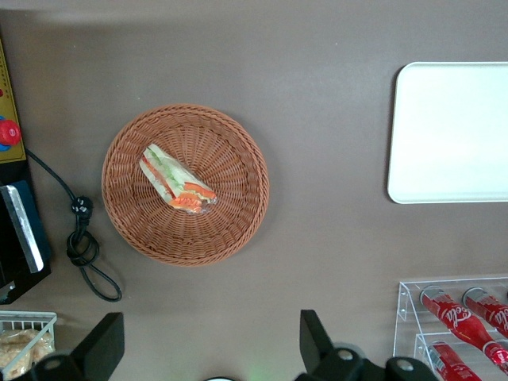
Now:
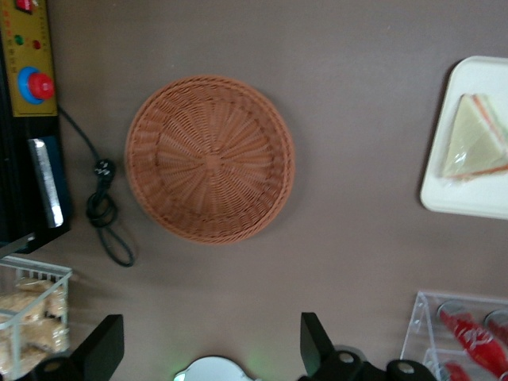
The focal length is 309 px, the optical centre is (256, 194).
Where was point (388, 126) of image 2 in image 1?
[349, 132]
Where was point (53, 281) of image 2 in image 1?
[38, 329]
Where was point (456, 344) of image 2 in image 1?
[440, 326]
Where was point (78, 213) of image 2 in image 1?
[58, 255]
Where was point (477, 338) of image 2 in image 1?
[458, 316]
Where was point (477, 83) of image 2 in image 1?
[420, 85]
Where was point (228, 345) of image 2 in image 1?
[228, 364]
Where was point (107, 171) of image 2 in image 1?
[84, 208]
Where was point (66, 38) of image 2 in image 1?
[28, 83]
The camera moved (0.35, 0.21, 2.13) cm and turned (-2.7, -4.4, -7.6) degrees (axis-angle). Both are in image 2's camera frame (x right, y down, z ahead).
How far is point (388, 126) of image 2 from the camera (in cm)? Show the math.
Same point in image 1: (349, 132)
Lens distortion: small
Without the rotation = (349, 132) rotated by (2.7, 4.4, 7.6) degrees = (385, 130)
Disparity in y = 130 - 126 = 4 px, too small to triangulate
Depth ~ 54.0 cm
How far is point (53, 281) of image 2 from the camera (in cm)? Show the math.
Same point in image 1: (38, 329)
Lens distortion: small
Without the rotation = (38, 329) rotated by (2.7, 4.4, 7.6) degrees = (61, 280)
Disparity in x = 61 - 53 = 8 px, too small to triangulate
Depth ~ 66.6 cm
